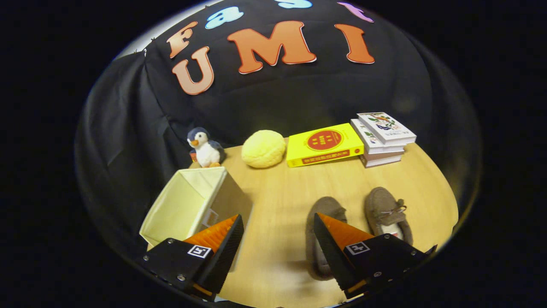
Compute the norm of the vector from the point at (365, 156) to the point at (184, 138).
A: 106.3 centimetres B: 1077.0 centimetres C: 497.7 centimetres D: 230.0 centimetres
A
Compute the norm of the vector from the penguin toy at (205, 147) to the box at (188, 200).
A: 14.3 centimetres B: 28.4 centimetres
B
Compute the norm of the vector from the wooden desk at (278, 192) to the yellow ball at (263, 148).
A: 24.7 centimetres B: 17.1 centimetres
B
Compute the norm of the vector from the yellow book at (324, 144) to the point at (259, 61).
A: 50.3 centimetres B: 31.9 centimetres C: 79.4 centimetres
A
Compute the norm of the vector from the point at (296, 225) to the point at (270, 157).
A: 26.9 centimetres B: 15.6 centimetres
A
Compute the norm of the vector from the point at (278, 238) to the point at (193, 106).
A: 177.2 centimetres B: 358.4 centimetres C: 87.7 centimetres
C
